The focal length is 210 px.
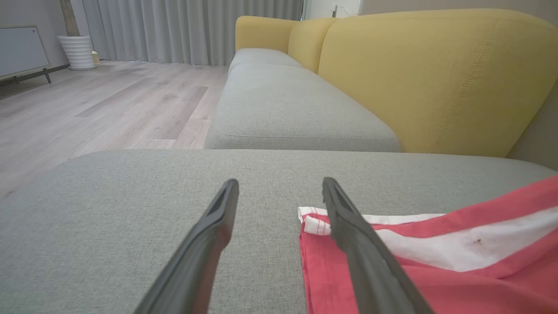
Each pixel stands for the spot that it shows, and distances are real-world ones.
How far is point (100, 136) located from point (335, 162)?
4.391 feet

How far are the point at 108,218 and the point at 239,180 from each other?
156 mm

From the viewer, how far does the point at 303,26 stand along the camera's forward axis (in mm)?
1853

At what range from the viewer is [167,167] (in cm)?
32.4

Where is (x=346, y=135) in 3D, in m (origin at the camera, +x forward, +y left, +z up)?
(0.573, -0.181, 0.082)

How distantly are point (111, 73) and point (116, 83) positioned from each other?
0.504m

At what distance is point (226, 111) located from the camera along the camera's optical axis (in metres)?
0.626

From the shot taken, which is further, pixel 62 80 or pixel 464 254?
pixel 62 80

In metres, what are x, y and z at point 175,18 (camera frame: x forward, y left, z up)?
(2.951, 1.477, 2.104)

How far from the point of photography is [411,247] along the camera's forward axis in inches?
7.65

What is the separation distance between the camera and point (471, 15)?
19.59 inches

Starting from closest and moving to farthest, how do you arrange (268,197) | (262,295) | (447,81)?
(262,295), (268,197), (447,81)

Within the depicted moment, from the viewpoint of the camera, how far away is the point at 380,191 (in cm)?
29.5

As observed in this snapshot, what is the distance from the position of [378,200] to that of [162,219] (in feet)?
0.863

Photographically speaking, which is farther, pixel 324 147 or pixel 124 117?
pixel 124 117

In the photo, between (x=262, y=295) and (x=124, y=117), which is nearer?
(x=262, y=295)

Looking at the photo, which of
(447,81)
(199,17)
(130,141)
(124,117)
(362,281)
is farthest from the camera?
(199,17)

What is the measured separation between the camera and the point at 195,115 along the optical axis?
1507 mm

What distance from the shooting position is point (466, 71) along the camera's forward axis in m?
0.487

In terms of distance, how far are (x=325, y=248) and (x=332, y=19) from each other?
1.647 m

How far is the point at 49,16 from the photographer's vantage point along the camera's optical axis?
209.6 centimetres

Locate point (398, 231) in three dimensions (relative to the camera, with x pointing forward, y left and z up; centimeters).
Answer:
(21.1, -12.0, -6.5)

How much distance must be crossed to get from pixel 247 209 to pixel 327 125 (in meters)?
0.408
